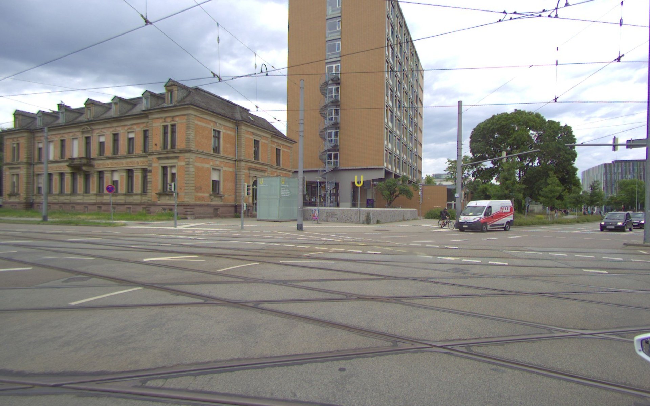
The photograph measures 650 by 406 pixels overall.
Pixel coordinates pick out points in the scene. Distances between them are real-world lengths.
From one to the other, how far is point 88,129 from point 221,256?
41298mm

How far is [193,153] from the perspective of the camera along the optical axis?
33.4 metres

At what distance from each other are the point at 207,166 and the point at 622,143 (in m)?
34.5

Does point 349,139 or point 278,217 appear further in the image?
point 349,139

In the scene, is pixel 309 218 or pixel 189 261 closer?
pixel 189 261

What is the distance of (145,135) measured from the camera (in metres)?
35.0

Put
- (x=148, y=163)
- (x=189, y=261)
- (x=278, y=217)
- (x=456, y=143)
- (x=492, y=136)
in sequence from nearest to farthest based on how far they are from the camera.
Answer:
(x=189, y=261) → (x=456, y=143) → (x=278, y=217) → (x=148, y=163) → (x=492, y=136)

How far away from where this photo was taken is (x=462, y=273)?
7628mm

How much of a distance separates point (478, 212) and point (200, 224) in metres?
21.1

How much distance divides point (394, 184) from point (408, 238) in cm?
4182

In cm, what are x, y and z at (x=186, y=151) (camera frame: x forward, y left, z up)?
(3271, 1385, 513)

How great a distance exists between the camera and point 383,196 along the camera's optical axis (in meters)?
50.8

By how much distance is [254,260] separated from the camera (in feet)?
28.6

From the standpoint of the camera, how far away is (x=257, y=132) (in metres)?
41.8

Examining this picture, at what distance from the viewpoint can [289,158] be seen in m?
50.4

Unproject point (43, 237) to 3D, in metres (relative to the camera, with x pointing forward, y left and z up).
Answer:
(13.66, 11.62, -1.27)

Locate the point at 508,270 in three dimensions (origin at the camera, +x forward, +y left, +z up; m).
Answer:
(7.82, -4.25, -1.46)

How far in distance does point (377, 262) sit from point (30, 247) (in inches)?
433

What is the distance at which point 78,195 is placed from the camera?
135 ft

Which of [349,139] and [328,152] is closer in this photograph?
[349,139]

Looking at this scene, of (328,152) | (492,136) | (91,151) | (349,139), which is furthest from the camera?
(492,136)

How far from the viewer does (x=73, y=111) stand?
143 feet

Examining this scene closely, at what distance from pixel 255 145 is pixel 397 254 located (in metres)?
34.9
